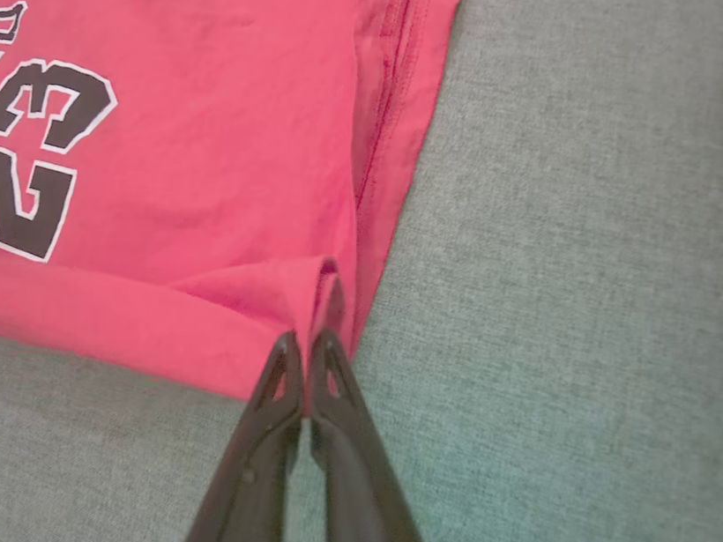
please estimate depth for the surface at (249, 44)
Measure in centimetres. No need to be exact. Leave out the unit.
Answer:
19
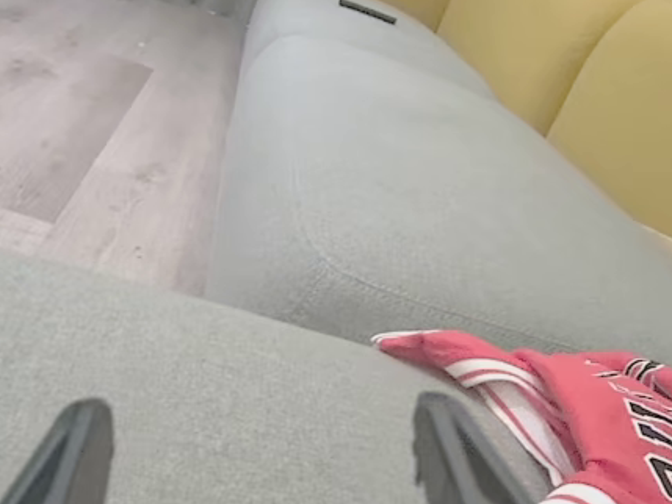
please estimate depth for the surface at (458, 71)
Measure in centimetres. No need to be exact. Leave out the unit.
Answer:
187
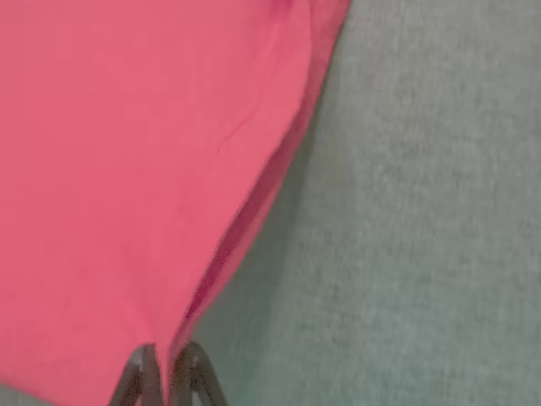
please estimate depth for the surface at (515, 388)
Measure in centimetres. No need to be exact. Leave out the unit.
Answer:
16
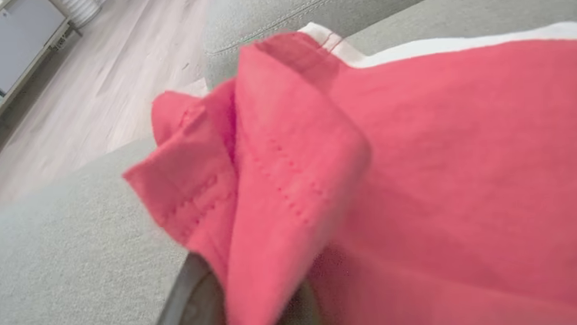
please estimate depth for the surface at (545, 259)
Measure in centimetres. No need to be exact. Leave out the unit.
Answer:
11
